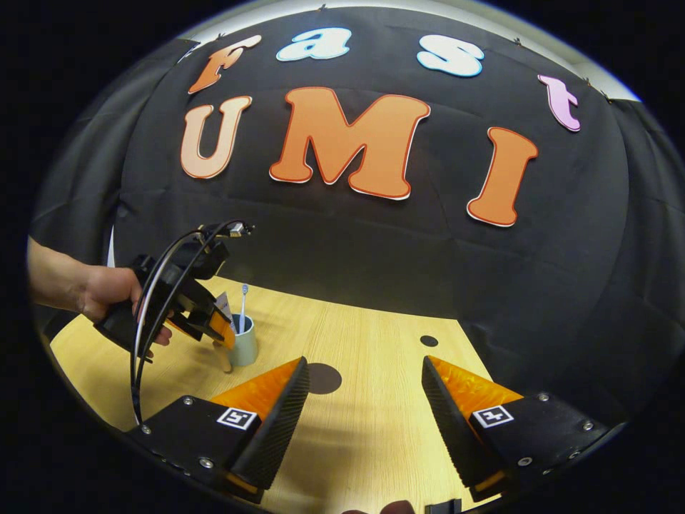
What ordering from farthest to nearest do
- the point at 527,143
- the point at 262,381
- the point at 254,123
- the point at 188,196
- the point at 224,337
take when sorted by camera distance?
the point at 188,196
the point at 254,123
the point at 527,143
the point at 224,337
the point at 262,381

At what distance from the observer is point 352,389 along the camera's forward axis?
37.4 cm

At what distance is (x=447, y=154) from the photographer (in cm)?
45.9

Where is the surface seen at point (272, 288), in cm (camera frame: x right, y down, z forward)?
(-23.1, 11.6, 71.5)

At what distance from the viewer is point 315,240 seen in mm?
619

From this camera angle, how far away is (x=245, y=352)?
0.374 meters

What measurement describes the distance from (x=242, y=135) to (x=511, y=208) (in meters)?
0.775

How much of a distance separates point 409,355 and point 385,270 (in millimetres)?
266

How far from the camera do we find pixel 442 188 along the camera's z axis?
0.498m

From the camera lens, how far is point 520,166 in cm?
41.3

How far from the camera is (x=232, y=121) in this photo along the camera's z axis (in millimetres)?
498

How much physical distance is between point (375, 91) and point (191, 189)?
620mm

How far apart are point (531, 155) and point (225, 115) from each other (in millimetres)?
877

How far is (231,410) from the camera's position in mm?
68

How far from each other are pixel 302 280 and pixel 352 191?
32.8 cm

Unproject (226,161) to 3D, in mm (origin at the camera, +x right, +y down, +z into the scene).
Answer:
(-346, -316, 554)

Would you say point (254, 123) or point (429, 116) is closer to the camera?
point (429, 116)

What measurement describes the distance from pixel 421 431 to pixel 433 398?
315 mm

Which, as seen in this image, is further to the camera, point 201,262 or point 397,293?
point 397,293

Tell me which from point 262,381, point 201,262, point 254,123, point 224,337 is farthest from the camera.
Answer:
point 254,123

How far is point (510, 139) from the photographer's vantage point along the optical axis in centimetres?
39.1

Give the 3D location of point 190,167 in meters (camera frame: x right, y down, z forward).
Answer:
(-0.497, -0.328, 0.562)

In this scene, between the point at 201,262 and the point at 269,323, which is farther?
the point at 269,323
